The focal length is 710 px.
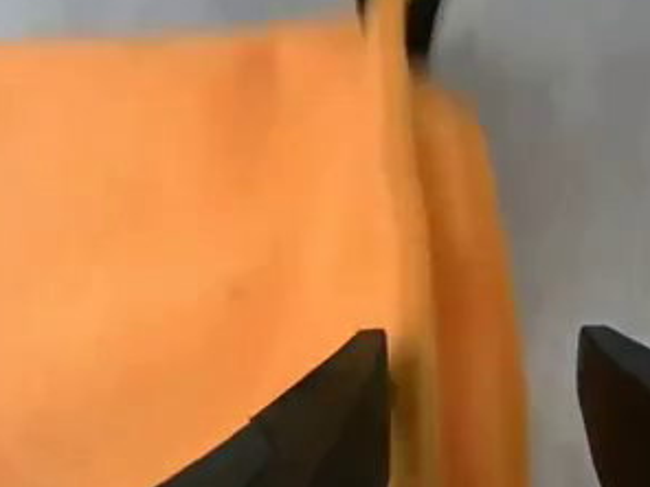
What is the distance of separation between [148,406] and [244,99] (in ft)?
0.263

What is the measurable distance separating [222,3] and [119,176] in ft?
0.218

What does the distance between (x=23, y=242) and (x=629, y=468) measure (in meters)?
0.146

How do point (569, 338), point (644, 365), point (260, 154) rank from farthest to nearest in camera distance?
point (260, 154), point (569, 338), point (644, 365)

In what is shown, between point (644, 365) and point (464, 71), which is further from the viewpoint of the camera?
point (464, 71)

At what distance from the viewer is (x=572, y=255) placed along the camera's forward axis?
0.151 m

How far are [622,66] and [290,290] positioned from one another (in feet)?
0.333

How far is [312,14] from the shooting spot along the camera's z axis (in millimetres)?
203

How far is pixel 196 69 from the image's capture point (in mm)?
193

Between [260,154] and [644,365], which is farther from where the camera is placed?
[260,154]

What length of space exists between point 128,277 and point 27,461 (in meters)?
0.043

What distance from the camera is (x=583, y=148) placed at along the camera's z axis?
0.540 feet

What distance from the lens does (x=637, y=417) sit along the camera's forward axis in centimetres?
7.6

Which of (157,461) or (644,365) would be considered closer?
(644,365)

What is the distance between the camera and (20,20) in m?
0.223

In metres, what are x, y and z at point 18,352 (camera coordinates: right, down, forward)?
(-0.065, 0.024, 0.162)

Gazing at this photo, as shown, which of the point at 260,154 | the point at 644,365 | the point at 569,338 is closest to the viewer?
the point at 644,365

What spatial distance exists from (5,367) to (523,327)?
111 mm

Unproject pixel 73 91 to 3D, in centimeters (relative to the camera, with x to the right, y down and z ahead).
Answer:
(-6.5, -4.0, 19.6)

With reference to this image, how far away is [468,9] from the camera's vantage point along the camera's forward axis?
0.635 feet

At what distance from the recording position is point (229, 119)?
18.4 cm

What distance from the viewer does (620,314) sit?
143 millimetres

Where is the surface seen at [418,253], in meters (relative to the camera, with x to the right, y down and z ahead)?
(0.020, 0.002, 0.146)
